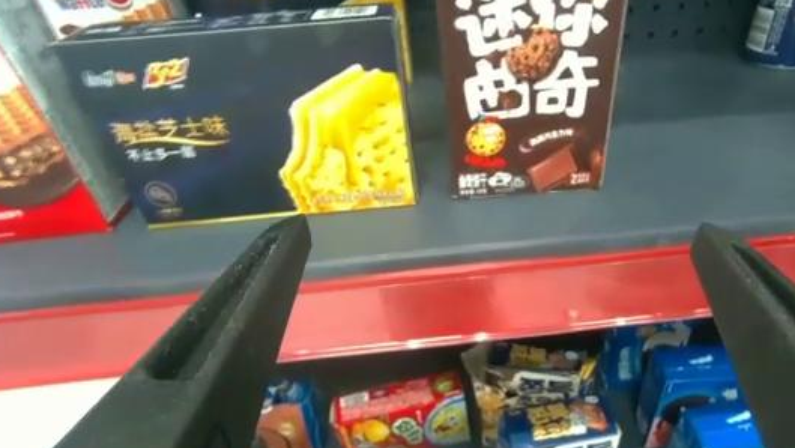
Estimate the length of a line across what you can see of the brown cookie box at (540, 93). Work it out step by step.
Actual size ≈ 8.8 cm
Edges: (447, 93), (613, 93)
Size in the image = 613 - 447 = 166 px
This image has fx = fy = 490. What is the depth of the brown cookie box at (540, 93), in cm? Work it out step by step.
Distance from the camera = focal length * actual size / size in the image = 490 * 8.8 / 166 = 26.0 cm
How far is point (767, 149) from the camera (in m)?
0.331
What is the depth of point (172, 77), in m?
0.235
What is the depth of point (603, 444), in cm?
45.9
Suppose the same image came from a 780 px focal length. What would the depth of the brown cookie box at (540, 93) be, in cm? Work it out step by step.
Distance from the camera = focal length * actual size / size in the image = 780 * 8.8 / 166 = 41.3 cm
